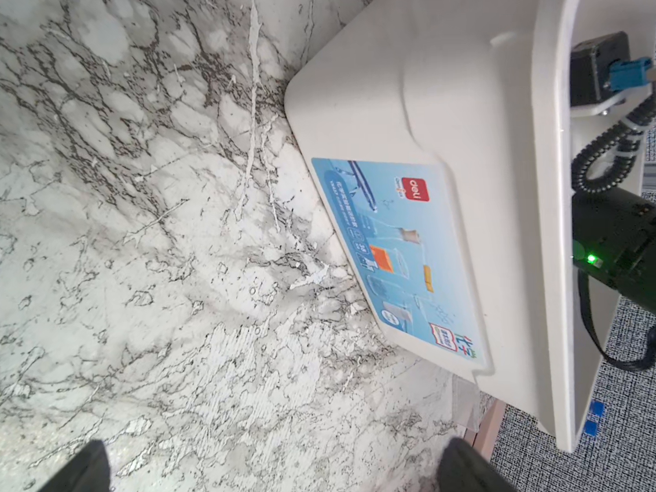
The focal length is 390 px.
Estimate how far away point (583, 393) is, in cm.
31.1
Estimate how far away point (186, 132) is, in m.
0.230
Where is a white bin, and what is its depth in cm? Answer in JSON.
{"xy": [440, 138], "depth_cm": 18.9}
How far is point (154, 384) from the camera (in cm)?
23.9
